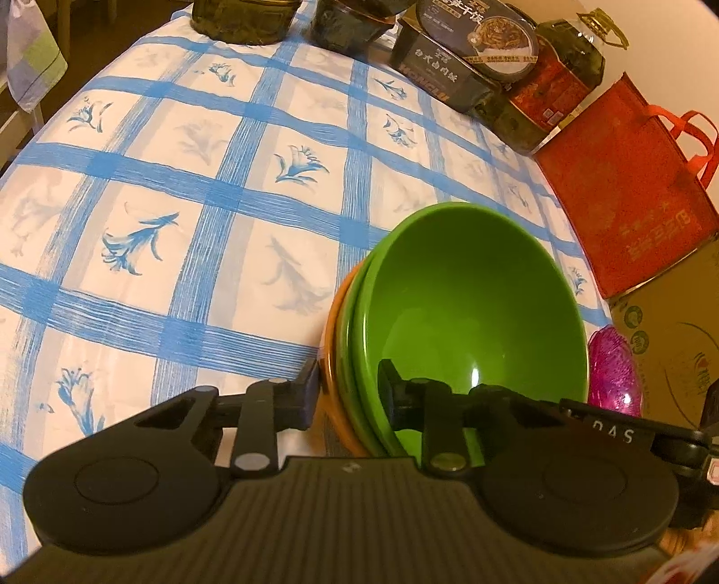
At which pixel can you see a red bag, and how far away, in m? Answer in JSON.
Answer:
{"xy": [629, 189], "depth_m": 0.410}

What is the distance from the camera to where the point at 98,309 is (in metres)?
0.172

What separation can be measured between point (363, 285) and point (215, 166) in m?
0.201

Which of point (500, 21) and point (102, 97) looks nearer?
point (102, 97)

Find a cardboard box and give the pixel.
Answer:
(674, 351)

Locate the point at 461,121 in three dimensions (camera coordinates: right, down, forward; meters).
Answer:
(0.184, -0.271, 0.490)

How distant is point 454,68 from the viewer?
0.433m

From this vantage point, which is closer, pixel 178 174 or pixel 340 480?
pixel 340 480

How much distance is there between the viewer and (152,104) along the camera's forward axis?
0.827 ft

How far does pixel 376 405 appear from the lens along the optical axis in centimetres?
10.8

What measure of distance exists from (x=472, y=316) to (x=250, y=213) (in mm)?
179

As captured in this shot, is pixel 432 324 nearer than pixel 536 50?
Yes

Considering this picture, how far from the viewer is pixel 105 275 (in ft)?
0.598

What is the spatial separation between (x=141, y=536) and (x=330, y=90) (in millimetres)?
442

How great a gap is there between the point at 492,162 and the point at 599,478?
51.4 centimetres

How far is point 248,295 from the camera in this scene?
0.223 m

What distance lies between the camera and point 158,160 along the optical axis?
0.766ft

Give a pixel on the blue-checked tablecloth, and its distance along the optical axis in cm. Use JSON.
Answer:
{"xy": [179, 215], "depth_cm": 22.4}

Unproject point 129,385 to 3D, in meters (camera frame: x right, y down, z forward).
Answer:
(-0.133, 0.061, 0.164)

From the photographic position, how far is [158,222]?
21.5 centimetres
